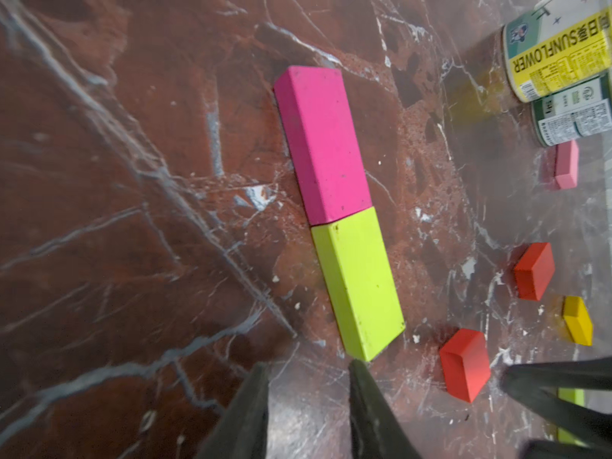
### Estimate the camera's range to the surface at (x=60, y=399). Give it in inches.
Roughly 2.8 inches from the viewpoint.

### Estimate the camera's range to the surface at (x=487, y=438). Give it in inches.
Roughly 7.6 inches from the viewpoint.

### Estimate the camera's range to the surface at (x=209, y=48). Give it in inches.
Roughly 3.9 inches from the viewpoint.

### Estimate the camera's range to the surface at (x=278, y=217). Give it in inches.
Roughly 4.3 inches from the viewpoint.

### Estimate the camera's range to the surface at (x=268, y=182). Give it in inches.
Roughly 4.3 inches from the viewpoint.

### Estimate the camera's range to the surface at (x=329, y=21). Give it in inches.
Roughly 5.3 inches from the viewpoint.

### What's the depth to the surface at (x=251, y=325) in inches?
The camera is 4.0 inches from the surface at (x=251, y=325).

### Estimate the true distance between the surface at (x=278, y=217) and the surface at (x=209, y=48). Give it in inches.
They're about 2.6 inches apart.

